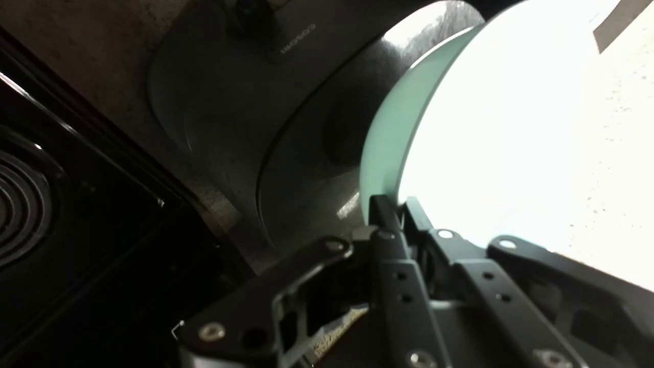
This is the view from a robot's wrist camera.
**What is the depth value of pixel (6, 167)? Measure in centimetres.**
34.8 cm.

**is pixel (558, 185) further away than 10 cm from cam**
Yes.

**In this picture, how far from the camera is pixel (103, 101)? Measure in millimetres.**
424 mm.

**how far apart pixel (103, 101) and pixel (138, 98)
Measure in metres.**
0.036 m.

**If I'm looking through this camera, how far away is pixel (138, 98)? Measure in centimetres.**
44.5 cm.

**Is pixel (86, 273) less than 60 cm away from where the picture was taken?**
Yes.

